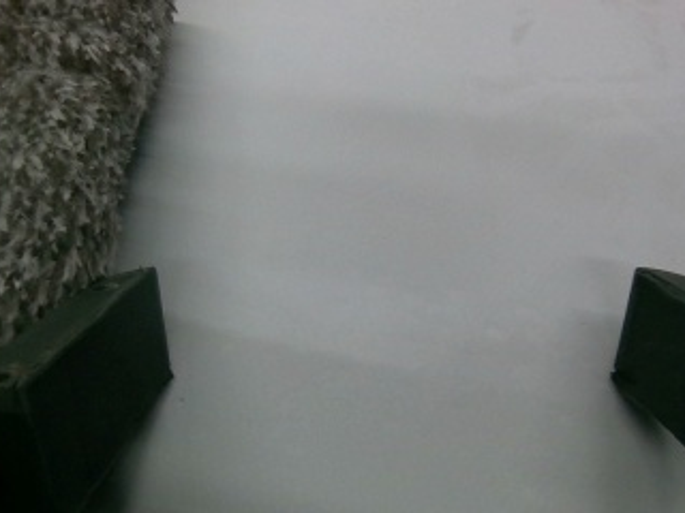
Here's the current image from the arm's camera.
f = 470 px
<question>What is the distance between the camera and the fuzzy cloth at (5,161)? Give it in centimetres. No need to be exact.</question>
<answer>That's 8 cm.</answer>
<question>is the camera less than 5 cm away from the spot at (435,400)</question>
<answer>No</answer>
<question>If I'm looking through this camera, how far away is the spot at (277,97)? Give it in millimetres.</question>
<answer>The depth is 133 mm.</answer>
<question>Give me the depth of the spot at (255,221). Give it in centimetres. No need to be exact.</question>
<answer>About 12 cm.</answer>
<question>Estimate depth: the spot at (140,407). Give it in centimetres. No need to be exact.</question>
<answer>The depth is 8 cm.</answer>
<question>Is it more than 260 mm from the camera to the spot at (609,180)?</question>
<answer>No</answer>
